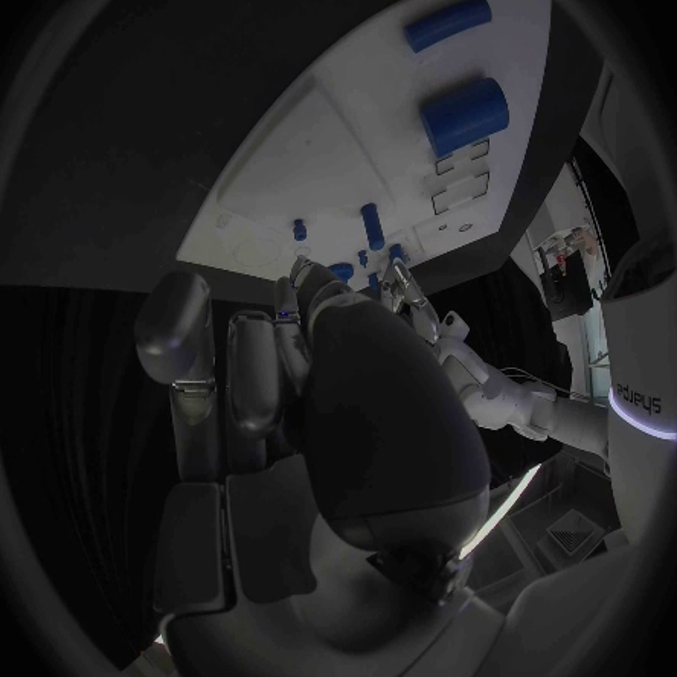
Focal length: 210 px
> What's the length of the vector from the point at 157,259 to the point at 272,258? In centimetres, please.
About 15.5 cm, straight-line.
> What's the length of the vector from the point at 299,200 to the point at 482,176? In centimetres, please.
About 18.4 cm, straight-line.
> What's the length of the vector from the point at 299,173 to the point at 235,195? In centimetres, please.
About 5.3 cm, straight-line.
